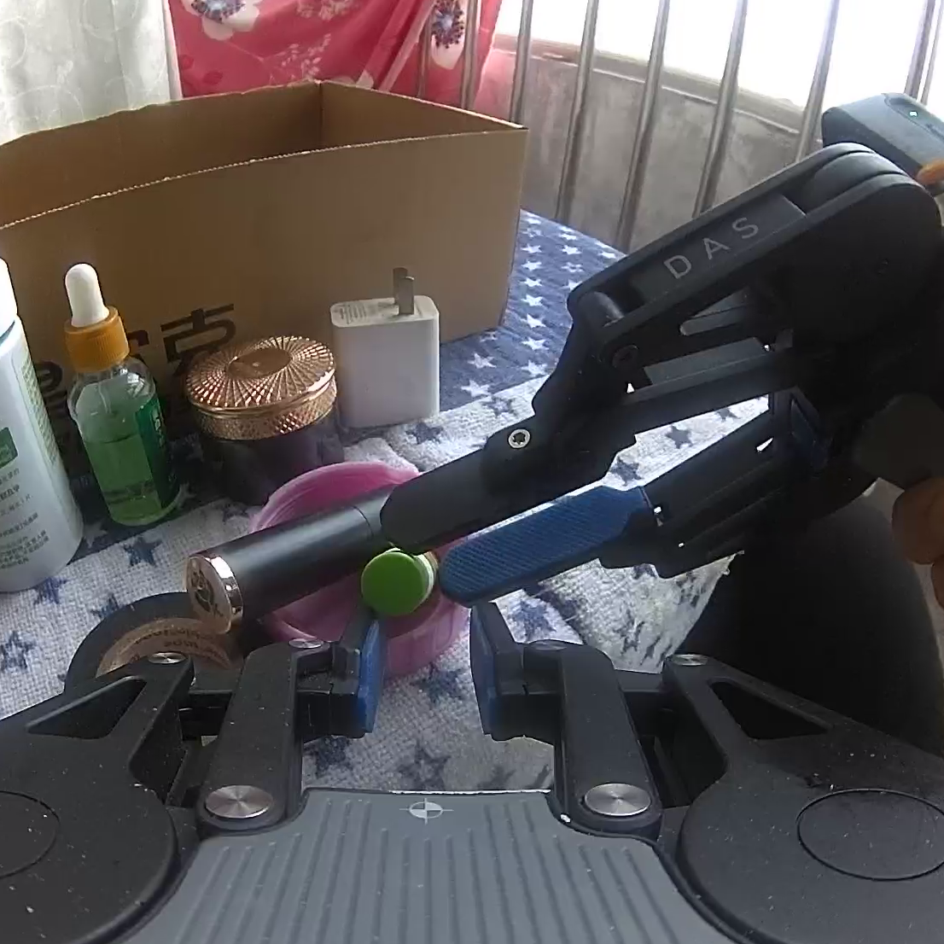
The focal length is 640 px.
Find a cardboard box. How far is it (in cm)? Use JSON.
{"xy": [220, 217], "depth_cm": 20.9}
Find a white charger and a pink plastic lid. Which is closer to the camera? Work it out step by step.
White charger: pixel (386, 340), depth ≈ 24.3 cm
Pink plastic lid: pixel (424, 633), depth ≈ 17.2 cm
Depths: 17.2 < 24.3
Closer: pink plastic lid
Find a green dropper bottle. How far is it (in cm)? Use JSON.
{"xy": [116, 410], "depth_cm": 19.1}
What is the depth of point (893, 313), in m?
0.105
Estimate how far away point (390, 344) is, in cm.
24.4
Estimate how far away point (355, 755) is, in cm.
15.9
